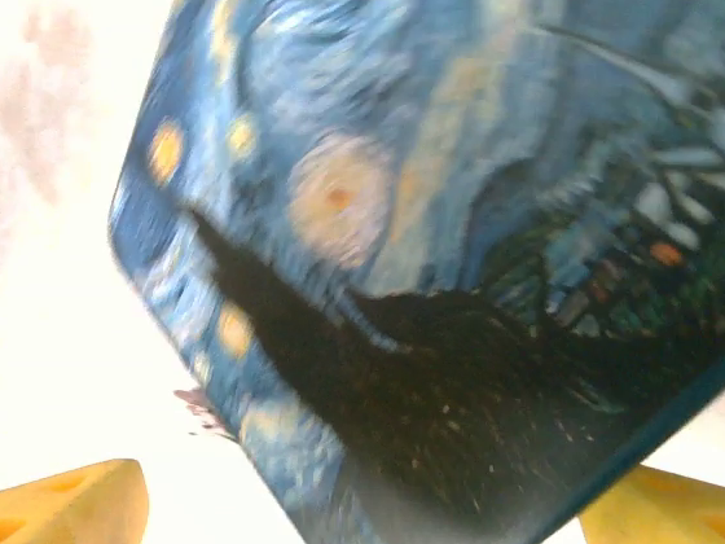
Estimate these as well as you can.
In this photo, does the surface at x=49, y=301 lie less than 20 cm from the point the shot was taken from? no
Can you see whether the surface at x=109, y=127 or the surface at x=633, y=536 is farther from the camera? the surface at x=109, y=127
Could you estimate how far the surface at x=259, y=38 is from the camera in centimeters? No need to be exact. 10 cm
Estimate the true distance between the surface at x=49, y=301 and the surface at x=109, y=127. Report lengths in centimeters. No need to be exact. 14 cm
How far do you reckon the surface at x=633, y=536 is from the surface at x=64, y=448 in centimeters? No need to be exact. 38 cm
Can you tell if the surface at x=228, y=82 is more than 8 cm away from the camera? yes
